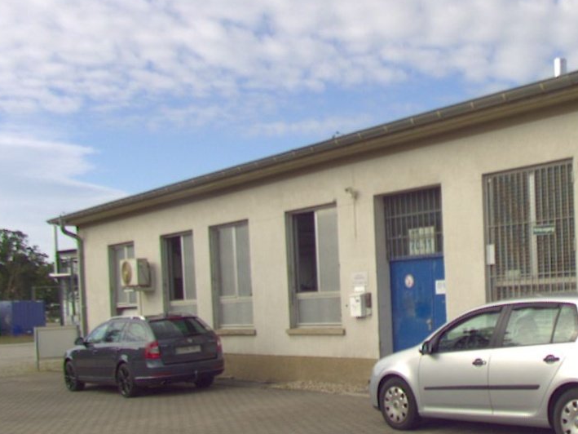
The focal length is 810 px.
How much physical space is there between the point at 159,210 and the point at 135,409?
7.50m

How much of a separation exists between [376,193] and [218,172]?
164 inches

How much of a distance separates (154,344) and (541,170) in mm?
7426

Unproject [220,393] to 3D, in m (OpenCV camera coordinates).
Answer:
(-1.21, 3.09, 14.65)

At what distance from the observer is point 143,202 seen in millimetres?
19983

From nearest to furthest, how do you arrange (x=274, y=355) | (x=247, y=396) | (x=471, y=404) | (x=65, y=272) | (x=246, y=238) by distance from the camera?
1. (x=471, y=404)
2. (x=247, y=396)
3. (x=274, y=355)
4. (x=246, y=238)
5. (x=65, y=272)

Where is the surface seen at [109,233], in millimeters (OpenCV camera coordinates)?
(-4693, 483, 22578)

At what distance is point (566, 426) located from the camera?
7.17 m

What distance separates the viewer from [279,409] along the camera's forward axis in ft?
38.5

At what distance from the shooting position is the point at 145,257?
20.8 meters

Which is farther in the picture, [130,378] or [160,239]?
[160,239]

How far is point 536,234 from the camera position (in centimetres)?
1300

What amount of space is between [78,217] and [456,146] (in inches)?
530

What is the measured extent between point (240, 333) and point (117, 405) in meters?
3.55

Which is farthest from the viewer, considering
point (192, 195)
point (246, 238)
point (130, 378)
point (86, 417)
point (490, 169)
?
point (192, 195)

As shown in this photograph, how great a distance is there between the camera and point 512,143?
11443 mm

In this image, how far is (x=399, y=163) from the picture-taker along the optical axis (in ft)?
43.9

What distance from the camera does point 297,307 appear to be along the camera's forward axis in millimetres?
15908

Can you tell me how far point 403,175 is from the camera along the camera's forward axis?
43.5ft

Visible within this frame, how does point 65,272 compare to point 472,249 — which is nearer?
point 472,249

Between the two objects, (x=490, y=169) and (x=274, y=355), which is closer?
(x=490, y=169)

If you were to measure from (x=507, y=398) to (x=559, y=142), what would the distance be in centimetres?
428

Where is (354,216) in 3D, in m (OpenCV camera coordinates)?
(1.16, -0.01, 14.25)
